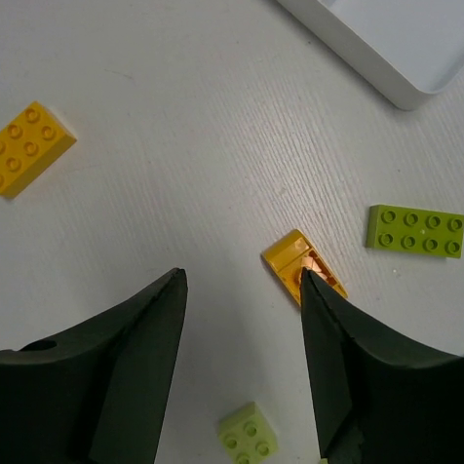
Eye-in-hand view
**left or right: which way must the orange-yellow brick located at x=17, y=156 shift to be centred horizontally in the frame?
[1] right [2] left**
1

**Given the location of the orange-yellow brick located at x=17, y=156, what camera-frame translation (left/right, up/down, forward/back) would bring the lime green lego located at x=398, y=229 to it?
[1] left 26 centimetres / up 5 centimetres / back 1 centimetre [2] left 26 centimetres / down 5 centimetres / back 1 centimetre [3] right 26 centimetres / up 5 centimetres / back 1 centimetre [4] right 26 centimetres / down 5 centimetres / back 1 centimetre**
1

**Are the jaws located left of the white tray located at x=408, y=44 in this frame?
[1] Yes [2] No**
1

